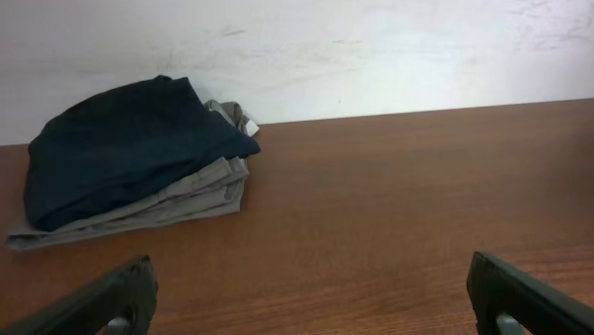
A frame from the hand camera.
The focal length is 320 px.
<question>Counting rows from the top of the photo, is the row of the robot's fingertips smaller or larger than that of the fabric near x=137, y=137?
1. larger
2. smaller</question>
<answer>1</answer>
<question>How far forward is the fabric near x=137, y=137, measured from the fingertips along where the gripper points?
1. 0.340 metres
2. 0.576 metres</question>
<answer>1</answer>
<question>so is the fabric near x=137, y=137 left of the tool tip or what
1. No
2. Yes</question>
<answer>2</answer>
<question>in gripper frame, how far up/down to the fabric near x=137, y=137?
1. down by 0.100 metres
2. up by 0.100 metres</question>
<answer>1</answer>
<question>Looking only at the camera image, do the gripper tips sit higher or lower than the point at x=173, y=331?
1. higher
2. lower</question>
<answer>1</answer>
